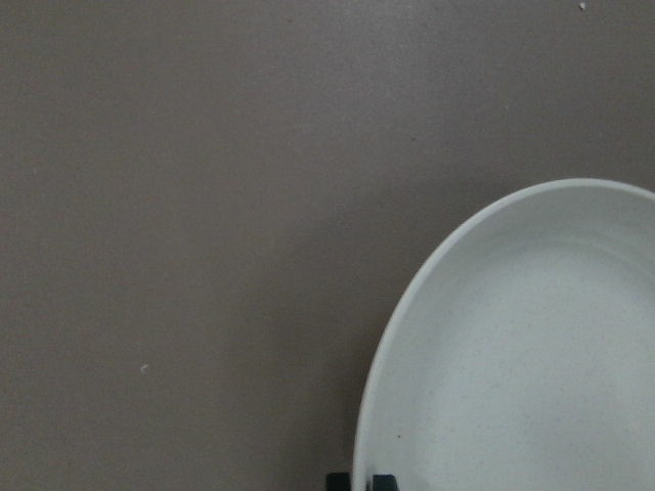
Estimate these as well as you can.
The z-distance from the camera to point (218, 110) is 18.5 cm.
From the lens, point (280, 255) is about 18.1 cm away.
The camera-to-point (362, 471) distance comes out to 15.1 cm.
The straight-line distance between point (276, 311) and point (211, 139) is 7.0 cm.
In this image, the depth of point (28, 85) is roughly 17.1 cm.
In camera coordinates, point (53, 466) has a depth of 15.3 cm.
